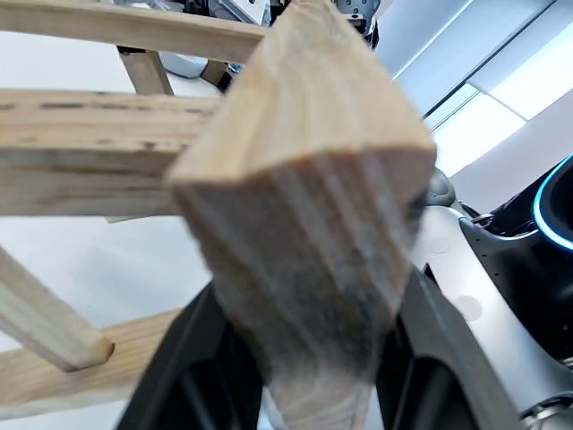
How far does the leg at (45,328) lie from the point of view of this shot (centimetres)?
8.5
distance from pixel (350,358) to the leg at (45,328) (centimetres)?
9.4
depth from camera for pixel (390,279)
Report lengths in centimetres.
5.5
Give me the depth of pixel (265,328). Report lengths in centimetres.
5.8
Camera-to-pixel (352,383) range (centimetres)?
6.6
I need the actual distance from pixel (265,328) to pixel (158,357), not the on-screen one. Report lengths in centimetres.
2.3
